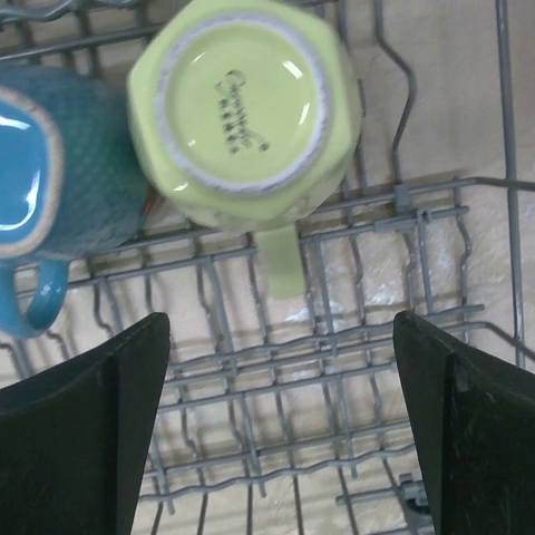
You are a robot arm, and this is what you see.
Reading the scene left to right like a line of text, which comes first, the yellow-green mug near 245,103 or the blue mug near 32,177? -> The blue mug.
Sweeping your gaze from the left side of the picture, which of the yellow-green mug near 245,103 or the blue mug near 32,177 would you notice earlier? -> The blue mug.
